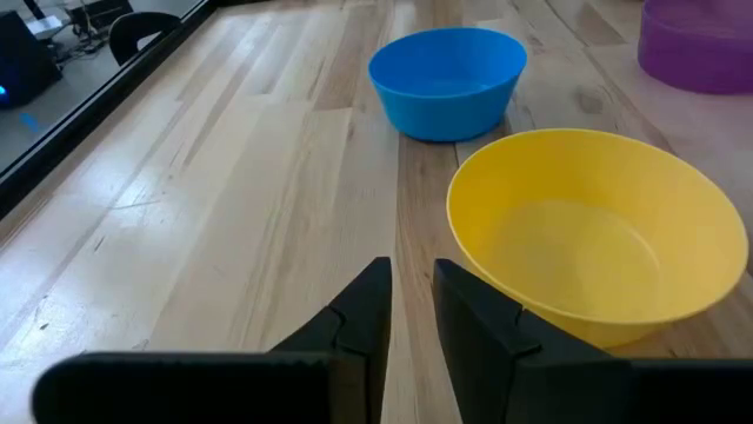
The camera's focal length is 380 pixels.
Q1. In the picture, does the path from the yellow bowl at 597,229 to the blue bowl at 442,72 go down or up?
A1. Up.

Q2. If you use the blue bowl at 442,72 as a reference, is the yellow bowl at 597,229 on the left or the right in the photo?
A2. Right.

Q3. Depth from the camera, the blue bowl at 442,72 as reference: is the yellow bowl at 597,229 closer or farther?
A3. Closer.

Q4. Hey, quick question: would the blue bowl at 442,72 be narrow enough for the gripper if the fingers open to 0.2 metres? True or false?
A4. True.

